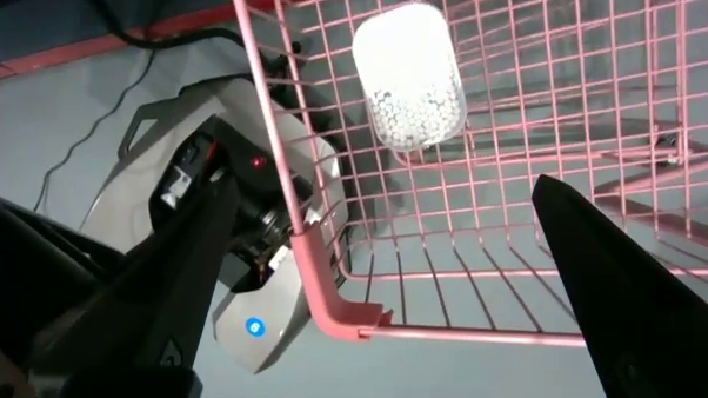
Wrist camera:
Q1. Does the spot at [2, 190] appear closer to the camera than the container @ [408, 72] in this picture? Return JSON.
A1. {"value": false}

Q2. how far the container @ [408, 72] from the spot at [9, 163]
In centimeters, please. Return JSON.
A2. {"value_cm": 145.6}

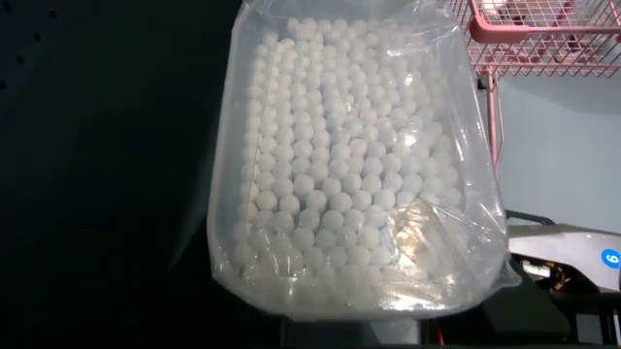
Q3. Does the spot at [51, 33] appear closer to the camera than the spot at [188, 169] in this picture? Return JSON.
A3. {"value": false}

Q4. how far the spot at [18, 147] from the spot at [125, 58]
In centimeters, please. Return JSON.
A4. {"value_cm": 10.2}

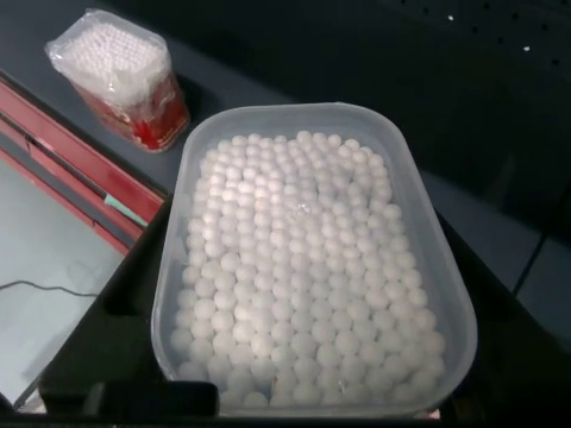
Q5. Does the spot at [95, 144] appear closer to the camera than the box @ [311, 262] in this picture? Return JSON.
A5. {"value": false}

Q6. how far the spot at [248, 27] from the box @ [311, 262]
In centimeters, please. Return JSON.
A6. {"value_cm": 37.7}

